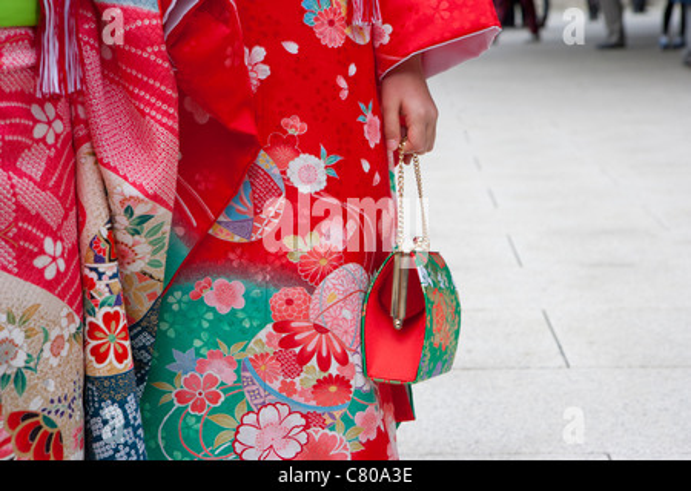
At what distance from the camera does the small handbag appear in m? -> 2.01 metres.
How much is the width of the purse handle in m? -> 0.03 metres.
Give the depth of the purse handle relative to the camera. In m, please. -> 2.05 metres.
